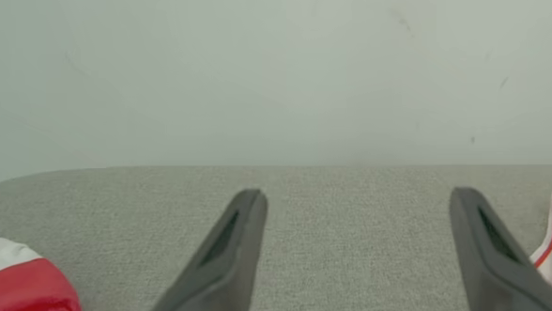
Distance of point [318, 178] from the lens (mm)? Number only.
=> 401
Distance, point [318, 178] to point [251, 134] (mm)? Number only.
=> 291
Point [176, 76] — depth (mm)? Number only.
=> 644
